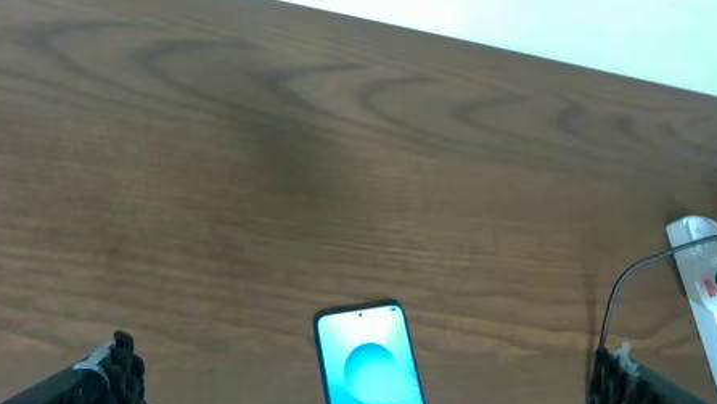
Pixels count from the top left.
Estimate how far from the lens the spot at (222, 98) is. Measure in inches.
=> 18.5 in or so.
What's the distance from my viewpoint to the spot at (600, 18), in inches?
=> 22.9 in.
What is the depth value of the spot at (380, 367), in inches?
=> Approximately 15.9 in.
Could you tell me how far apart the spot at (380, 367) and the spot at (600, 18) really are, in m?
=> Around 0.459 m, point to point.
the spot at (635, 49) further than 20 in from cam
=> yep
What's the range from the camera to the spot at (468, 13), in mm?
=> That's 567 mm.
